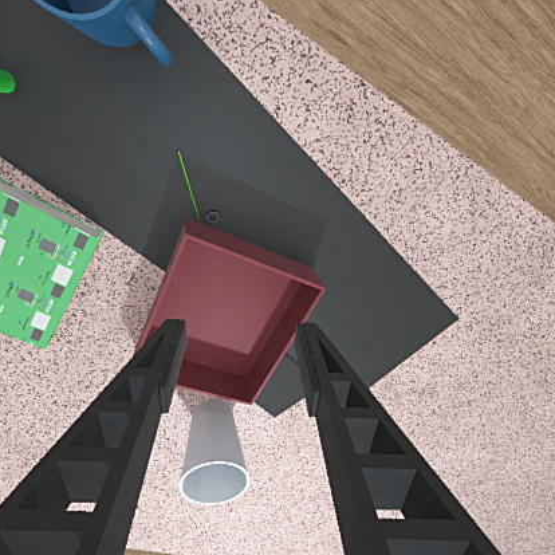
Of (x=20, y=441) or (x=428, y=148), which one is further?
(x=20, y=441)

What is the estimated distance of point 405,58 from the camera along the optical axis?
3.932ft

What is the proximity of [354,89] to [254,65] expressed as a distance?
0.346ft

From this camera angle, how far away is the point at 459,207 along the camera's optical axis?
43.4cm

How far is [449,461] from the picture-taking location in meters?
0.705

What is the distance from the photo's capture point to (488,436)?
0.686 meters

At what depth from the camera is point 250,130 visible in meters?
0.339

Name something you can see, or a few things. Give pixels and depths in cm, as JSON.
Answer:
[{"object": "tile", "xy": [282, 388], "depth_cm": 51.5}, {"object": "cup", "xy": [213, 448], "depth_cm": 42.0}, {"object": "bin", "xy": [231, 310], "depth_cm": 43.1}]

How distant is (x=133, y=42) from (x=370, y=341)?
46.4 centimetres

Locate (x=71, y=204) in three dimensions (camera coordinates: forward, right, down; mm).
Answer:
(332, -223, -79)

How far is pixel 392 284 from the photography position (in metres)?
0.468

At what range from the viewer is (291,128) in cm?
34.7

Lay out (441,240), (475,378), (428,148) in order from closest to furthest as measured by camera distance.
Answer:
(428,148) < (441,240) < (475,378)

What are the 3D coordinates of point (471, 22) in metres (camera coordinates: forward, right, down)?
(1.193, 0.651, -0.872)

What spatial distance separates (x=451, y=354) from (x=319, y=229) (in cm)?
32.4

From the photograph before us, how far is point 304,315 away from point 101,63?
1.081ft

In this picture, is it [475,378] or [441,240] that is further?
[475,378]

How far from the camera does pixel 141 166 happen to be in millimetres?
331
